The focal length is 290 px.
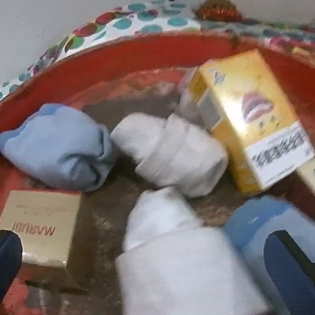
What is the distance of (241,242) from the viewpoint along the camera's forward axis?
13.9 centimetres

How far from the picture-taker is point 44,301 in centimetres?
14.7

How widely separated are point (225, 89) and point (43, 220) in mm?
129

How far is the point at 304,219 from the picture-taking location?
131 mm

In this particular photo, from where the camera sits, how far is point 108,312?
0.470ft

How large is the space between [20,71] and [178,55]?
0.355 metres

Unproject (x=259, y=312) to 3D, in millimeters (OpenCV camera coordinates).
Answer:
(43, 65, 104)

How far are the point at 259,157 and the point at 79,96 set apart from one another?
7.09 inches

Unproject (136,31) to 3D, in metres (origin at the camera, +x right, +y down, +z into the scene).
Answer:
(-0.022, -0.141, 0.305)

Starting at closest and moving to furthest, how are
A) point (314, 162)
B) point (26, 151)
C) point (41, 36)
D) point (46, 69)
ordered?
1. point (314, 162)
2. point (26, 151)
3. point (46, 69)
4. point (41, 36)

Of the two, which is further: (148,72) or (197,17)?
(197,17)

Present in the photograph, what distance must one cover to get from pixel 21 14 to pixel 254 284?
1.585ft

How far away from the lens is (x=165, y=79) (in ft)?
0.909

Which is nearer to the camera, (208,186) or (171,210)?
(171,210)

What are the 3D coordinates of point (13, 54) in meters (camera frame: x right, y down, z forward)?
(-0.261, -0.187, 0.458)

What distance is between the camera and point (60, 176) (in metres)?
0.163

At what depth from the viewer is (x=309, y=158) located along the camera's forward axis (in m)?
0.169

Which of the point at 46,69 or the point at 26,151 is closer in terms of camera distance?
the point at 26,151

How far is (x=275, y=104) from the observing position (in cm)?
17.6

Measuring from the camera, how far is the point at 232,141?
0.563 ft

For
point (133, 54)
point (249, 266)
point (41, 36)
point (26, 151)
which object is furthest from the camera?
point (41, 36)

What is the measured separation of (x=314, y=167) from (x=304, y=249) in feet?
0.218

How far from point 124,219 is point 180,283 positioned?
0.252 feet
